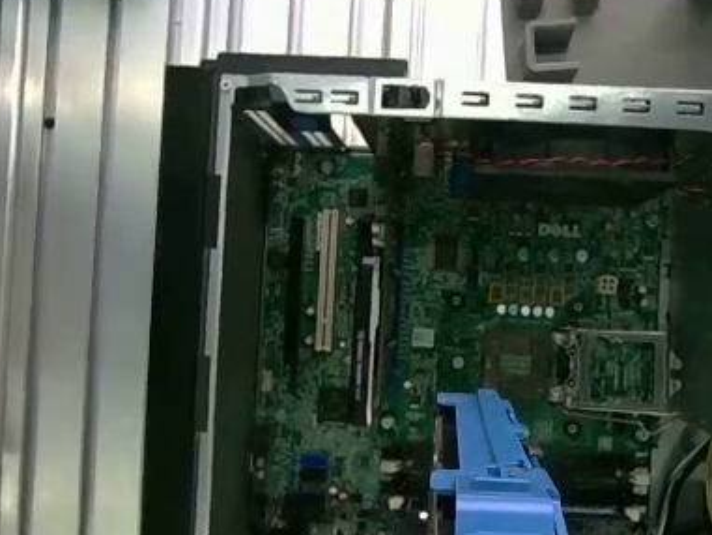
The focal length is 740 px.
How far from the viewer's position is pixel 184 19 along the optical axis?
1.658ft

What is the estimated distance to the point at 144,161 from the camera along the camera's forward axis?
50.5cm

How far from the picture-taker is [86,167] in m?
0.511

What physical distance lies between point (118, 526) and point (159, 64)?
0.993 ft

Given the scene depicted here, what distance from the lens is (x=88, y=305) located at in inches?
19.96

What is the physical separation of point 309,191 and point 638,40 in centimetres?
22.8

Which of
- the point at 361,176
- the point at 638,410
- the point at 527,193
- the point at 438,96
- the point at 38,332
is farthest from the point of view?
the point at 38,332

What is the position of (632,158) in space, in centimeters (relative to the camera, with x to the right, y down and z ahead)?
(11.8, -4.7, 30.6)

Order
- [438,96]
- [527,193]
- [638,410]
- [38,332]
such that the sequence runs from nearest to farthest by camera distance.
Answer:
[438,96] < [527,193] < [638,410] < [38,332]

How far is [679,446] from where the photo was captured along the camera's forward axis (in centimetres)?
44.0

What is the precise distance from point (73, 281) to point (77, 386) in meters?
0.068

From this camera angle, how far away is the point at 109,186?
508 mm

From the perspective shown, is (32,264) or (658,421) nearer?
(658,421)

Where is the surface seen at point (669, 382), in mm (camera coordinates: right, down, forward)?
(181, 66, 409)

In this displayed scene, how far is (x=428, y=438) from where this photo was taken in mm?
454

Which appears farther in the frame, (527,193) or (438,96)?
(527,193)

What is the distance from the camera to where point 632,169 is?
30.5 cm

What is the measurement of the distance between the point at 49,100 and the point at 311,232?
203 millimetres

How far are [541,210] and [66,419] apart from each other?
1.100ft

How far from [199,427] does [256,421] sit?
0.153 meters

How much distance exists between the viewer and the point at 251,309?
1.401 ft

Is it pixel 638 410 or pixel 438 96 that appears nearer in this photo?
pixel 438 96

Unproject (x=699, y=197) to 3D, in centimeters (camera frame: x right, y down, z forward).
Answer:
(19.1, -3.9, 39.4)
